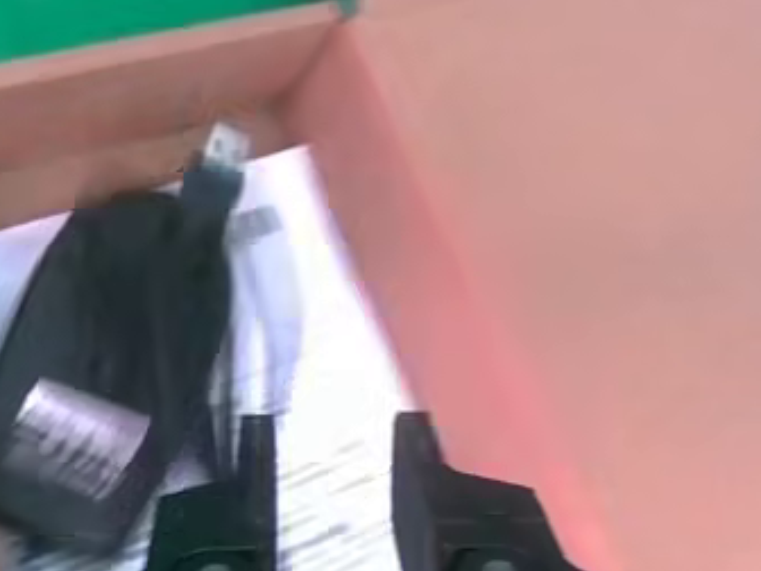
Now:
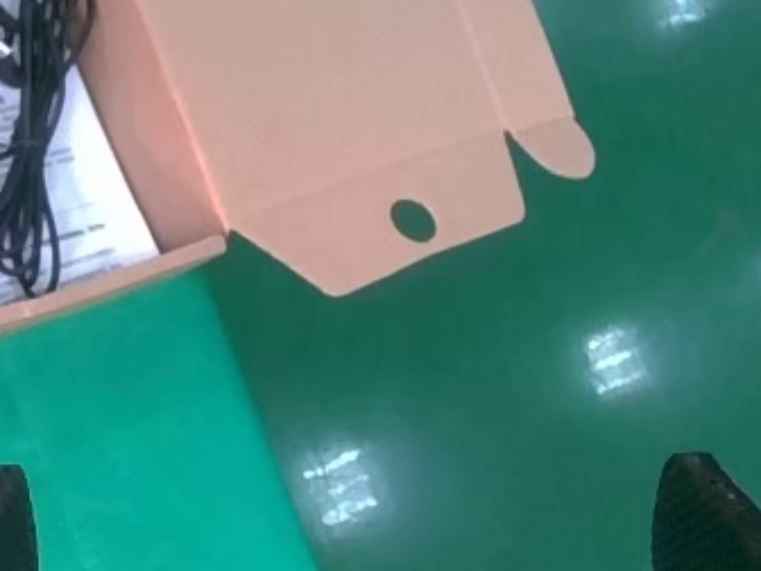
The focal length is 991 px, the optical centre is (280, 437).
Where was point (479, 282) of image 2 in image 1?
out of view
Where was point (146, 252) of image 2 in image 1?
out of view
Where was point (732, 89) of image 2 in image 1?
out of view
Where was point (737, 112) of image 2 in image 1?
out of view
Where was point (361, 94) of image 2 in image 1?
out of view
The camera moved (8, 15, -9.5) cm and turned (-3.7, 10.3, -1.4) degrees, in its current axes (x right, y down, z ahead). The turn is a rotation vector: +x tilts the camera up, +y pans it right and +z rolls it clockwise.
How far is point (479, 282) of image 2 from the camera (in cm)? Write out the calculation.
Same point in image 1: out of view, so can't triangulate
Estimated depth ≈ 55.9 cm
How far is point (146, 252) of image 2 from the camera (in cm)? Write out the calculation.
Same point in image 1: out of view, so can't triangulate
Estimated depth ≈ 43.5 cm
